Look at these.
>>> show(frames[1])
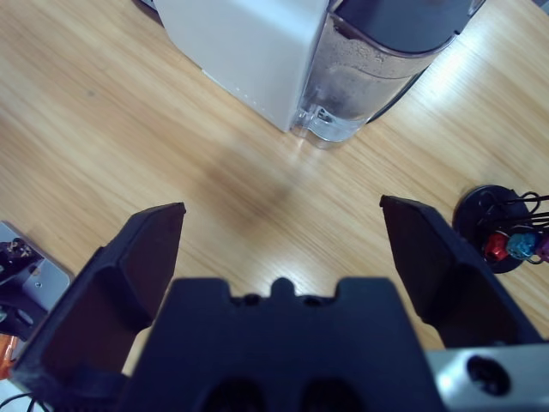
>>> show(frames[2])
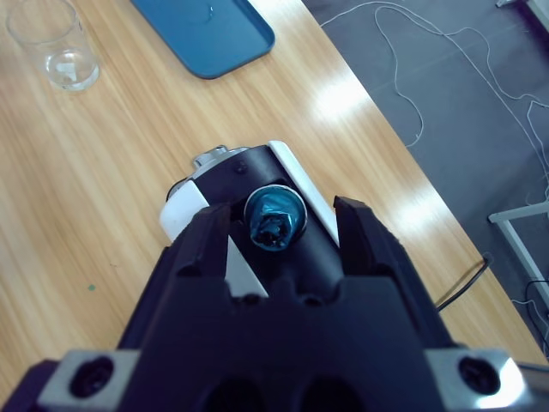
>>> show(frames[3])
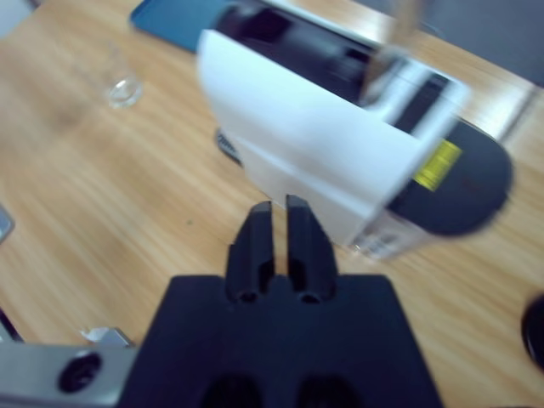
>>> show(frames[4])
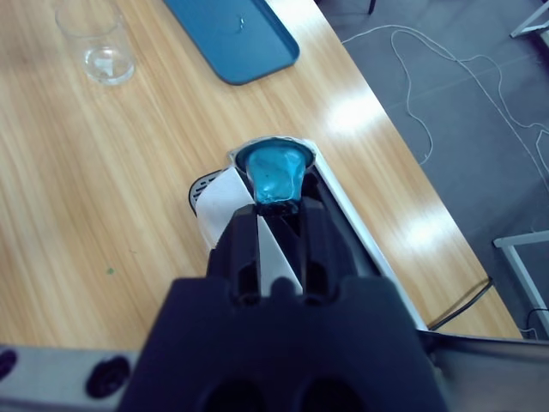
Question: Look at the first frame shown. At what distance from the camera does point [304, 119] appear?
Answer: Roughly 26.9 centimeters from the viewpoint.

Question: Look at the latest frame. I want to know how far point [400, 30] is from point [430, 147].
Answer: I get 94.0 centimeters.

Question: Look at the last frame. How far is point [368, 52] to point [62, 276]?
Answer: Roughly 199.1 centimeters.

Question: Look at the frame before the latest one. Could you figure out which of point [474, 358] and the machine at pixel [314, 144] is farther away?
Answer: I'd go with point [474, 358].

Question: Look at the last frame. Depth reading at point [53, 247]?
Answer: Point [53, 247] sits about 29.2 centimeters away.

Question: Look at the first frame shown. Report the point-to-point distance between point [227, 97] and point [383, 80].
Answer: That's roughly 19.5 centimeters.

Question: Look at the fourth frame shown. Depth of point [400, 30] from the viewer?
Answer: 182.8 centimeters.

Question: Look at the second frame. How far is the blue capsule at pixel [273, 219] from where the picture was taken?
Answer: The depth is 12.8 centimeters.

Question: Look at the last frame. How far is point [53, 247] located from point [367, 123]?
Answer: Just about 51.1 centimeters.

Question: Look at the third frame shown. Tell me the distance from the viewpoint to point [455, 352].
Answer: Roughly 29.9 centimeters.

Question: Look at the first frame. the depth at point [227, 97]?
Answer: It's 30.5 centimeters away.

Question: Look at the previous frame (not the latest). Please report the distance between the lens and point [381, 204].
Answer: Approximately 19.4 centimeters.

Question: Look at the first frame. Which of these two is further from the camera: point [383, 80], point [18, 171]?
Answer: Point [18, 171], it's more distant.

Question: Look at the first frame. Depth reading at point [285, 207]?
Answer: Roughly 30.0 centimeters from the viewpoint.

